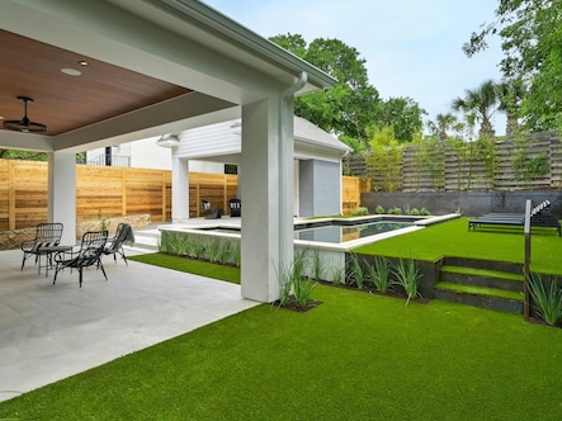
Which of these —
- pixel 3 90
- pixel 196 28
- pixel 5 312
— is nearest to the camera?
pixel 196 28

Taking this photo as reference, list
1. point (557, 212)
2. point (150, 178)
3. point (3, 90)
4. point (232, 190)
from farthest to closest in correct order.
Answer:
point (232, 190) > point (150, 178) > point (557, 212) > point (3, 90)

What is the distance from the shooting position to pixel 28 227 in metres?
9.91

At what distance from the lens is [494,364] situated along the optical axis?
2.85 m

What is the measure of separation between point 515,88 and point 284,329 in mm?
18752

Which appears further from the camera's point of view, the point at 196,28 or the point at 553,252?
the point at 553,252

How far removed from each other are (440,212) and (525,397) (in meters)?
12.1

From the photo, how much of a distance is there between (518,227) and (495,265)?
5.47 meters

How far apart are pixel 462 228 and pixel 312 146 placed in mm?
5826

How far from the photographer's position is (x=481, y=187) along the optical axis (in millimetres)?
12654

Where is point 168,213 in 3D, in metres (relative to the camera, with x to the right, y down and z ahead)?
(-4.51, 0.09, 14.23)

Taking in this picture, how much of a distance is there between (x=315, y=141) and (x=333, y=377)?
390 inches

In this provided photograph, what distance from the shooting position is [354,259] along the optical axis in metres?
5.33

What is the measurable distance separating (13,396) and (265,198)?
2.94 metres

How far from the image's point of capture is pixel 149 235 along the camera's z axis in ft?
33.0

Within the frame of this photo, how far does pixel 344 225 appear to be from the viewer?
11.2 meters

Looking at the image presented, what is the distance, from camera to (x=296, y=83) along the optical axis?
4.38m

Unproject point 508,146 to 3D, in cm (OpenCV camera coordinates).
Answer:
(826, -234, 1196)

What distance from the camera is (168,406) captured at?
2.44 m

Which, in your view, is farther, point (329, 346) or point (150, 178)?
point (150, 178)

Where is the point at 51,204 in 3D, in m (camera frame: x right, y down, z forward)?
(-6.01, -0.18, 9.44)

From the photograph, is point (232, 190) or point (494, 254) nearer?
point (494, 254)

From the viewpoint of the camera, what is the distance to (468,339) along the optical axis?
335 cm
